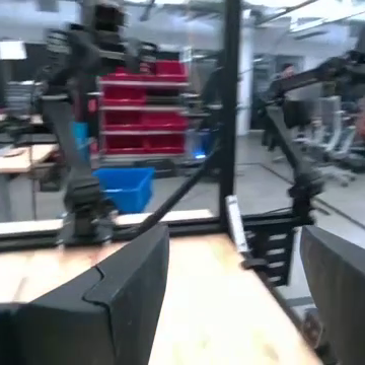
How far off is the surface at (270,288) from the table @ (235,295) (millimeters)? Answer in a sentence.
That's roughly 77 mm.
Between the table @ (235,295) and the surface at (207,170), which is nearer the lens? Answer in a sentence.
The table @ (235,295) sits closer.
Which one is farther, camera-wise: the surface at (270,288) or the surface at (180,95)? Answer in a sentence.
I'd go with the surface at (180,95).
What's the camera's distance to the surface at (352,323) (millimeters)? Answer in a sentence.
That's 73 mm.
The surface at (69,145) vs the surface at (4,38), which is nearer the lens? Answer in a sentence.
It looks like the surface at (69,145) is nearer.
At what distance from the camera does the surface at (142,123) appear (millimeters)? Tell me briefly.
Looks like 4531 mm.
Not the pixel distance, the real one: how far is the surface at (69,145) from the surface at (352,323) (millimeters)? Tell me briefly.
Straight line: 835 mm.
